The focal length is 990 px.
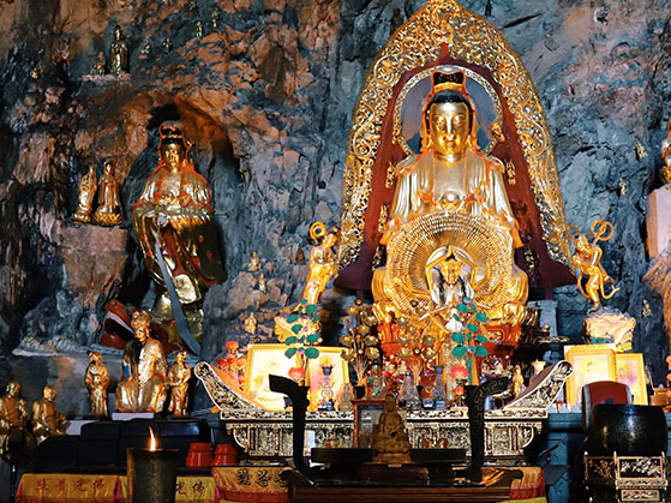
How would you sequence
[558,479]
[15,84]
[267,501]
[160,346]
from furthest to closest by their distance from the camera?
[15,84], [160,346], [558,479], [267,501]

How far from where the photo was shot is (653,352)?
42.6 feet

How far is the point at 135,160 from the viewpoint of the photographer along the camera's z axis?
15007mm

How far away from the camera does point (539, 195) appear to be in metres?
12.2

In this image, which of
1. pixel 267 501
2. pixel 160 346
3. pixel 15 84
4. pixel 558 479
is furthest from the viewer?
pixel 15 84

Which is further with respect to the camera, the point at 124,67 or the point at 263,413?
the point at 124,67

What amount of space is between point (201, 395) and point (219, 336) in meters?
1.06

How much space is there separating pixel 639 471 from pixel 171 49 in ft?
33.0

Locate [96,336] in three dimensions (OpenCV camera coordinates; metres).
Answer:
(-3.34, 1.19, 13.73)

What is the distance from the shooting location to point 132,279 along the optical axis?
14.8m

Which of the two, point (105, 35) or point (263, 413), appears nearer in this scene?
point (263, 413)

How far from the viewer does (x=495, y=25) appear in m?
15.2

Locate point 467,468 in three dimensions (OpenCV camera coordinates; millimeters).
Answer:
(646, 1065, 4907)

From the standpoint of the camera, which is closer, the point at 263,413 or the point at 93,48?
the point at 263,413

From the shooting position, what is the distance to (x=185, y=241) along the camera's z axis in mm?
14056

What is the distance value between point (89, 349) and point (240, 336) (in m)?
2.05

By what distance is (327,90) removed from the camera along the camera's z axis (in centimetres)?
1507

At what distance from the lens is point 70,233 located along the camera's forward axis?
13.9 meters

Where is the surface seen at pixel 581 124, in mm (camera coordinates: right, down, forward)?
(3612, -1874, 14575)

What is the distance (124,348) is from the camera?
1325cm

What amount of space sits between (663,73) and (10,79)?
9.52 meters

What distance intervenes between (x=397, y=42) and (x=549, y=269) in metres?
3.51

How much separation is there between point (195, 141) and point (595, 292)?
6765mm
